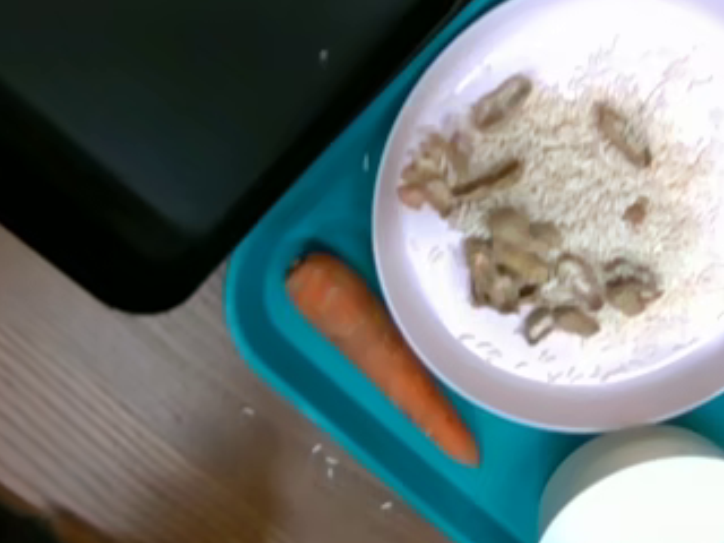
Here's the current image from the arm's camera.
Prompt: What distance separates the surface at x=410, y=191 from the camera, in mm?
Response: about 294 mm

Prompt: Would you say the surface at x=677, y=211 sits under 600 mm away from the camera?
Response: yes

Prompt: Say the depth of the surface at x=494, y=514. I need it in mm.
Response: about 353 mm

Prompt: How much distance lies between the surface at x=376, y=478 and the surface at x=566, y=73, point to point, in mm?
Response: about 201 mm

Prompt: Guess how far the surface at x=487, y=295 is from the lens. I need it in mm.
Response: about 293 mm

